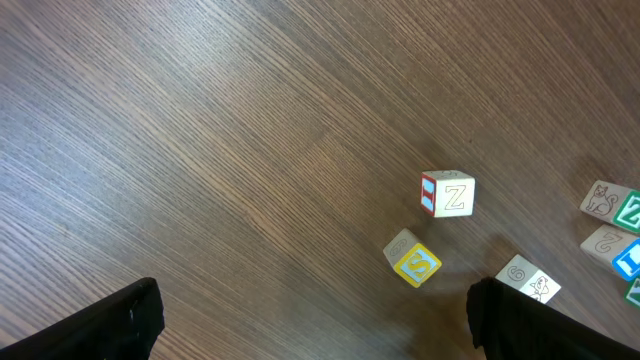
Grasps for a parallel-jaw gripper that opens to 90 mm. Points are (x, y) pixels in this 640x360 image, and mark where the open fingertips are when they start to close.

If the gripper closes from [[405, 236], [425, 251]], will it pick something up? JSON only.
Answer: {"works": false, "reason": "too_narrow"}

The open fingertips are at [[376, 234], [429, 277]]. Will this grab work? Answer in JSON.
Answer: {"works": true}

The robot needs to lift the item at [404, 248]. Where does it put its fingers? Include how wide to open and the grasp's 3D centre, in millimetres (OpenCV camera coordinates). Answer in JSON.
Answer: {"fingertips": [[389, 280], [435, 233]], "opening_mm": 57, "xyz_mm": [78, 66, 279]}

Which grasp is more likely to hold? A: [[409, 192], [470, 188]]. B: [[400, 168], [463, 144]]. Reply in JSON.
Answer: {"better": "A", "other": "slips"}

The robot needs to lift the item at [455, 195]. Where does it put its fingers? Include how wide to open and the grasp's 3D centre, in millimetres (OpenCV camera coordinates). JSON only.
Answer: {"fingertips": [[395, 190], [483, 190]], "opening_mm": 75, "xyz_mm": [97, 8, 267]}

